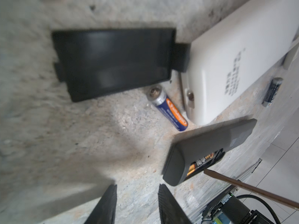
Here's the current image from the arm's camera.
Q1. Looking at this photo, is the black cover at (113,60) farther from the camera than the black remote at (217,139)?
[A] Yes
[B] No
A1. B

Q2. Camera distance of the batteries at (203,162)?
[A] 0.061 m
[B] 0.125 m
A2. B

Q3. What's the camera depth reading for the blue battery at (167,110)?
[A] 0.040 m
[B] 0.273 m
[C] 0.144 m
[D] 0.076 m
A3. D

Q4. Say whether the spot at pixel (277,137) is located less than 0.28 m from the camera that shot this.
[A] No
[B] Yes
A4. A

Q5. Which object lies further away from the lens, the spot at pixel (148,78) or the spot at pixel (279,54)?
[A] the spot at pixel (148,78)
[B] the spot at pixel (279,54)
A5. B

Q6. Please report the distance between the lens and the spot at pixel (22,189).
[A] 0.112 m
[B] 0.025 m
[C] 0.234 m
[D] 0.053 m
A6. D

